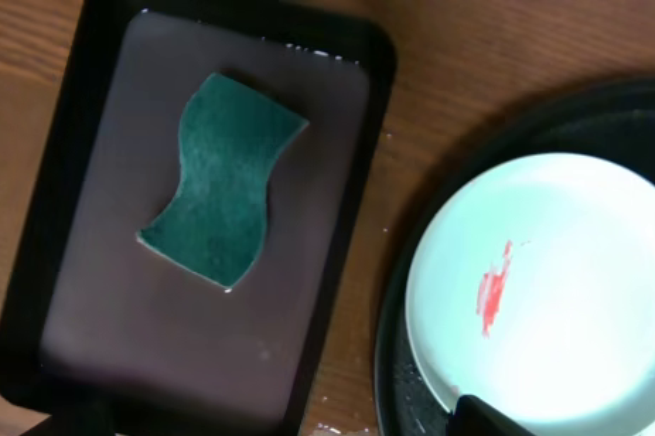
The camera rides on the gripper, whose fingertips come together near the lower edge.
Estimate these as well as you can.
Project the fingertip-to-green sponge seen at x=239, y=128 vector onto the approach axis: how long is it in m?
Still 0.208 metres.
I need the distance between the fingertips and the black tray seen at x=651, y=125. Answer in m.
0.333 metres.
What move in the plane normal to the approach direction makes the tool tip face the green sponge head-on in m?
Jog 0.025 metres to the left and 0.020 metres up.
